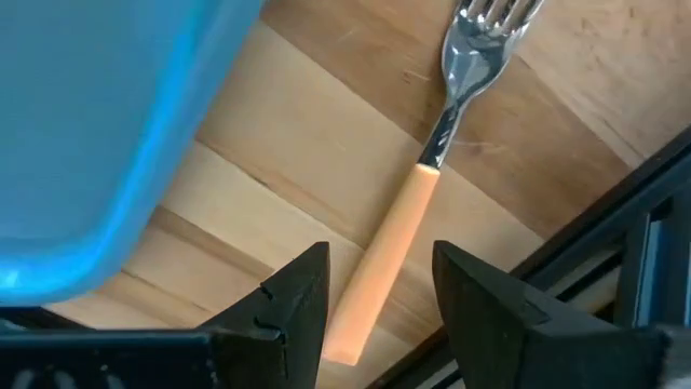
proximity winner point [594, 197] vs point [393, 35]	point [393, 35]
Euclidean the fork at [433, 162]–point [393, 35]	4.8 cm
point [17, 26] observed depth	12.2 cm
distance camera to the fork at [433, 162]	13.5 cm
estimated depth of point [85, 280]	14.9 cm
farther target (point [351, 278], point [240, 117])	point [351, 278]
